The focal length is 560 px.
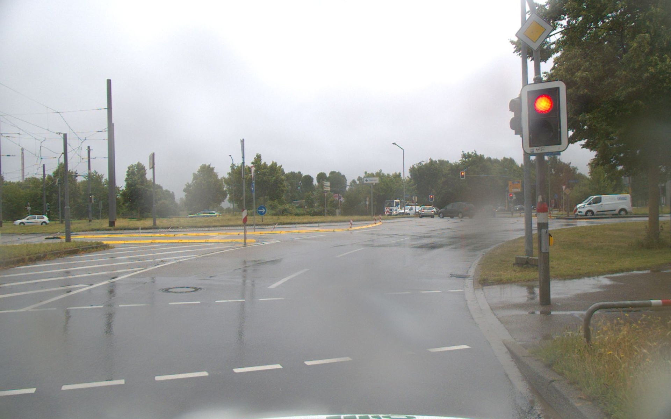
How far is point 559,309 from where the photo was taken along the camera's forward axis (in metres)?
8.13

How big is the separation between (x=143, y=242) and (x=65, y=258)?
572 cm

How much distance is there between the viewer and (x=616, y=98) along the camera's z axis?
1554 cm

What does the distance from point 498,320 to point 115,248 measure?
14621 mm

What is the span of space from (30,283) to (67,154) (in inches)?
351

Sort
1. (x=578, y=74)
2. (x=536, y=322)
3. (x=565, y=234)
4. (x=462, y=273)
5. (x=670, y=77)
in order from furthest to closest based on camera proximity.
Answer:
(x=565, y=234) → (x=578, y=74) → (x=670, y=77) → (x=462, y=273) → (x=536, y=322)

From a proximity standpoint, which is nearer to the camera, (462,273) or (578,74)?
(462,273)

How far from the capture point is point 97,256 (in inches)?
640

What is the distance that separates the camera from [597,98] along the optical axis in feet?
53.3

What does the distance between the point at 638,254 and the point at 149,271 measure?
12653mm

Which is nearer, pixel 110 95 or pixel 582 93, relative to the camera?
pixel 582 93

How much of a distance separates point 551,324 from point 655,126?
13.6 metres

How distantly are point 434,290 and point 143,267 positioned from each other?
24.3 feet

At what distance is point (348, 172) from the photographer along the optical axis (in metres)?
45.8

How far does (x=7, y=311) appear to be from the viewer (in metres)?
7.84

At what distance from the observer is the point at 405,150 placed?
45237 millimetres

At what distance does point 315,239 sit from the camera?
2332cm

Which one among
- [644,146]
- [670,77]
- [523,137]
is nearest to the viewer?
[523,137]

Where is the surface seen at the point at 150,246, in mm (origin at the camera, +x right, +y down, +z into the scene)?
(-6713, 1362, 19857)

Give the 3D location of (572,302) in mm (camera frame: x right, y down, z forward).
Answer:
(3556, 1408, 8677)

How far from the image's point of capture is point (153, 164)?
31.6 meters

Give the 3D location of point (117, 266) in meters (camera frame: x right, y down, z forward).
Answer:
(-5.44, 1.40, 13.74)

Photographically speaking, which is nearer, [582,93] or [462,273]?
[462,273]
